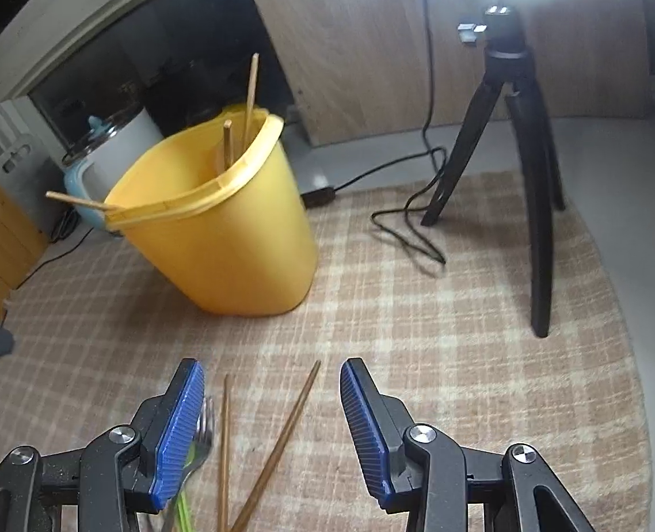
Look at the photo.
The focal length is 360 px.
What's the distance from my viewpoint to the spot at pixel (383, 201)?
35.5 centimeters
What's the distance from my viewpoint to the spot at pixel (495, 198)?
31.3 centimeters
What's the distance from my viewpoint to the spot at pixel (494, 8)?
14.0 centimeters
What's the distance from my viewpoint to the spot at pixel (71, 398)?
29.1 centimeters
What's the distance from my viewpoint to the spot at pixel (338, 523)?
17.2 centimeters
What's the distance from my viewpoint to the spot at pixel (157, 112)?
58.2 centimeters
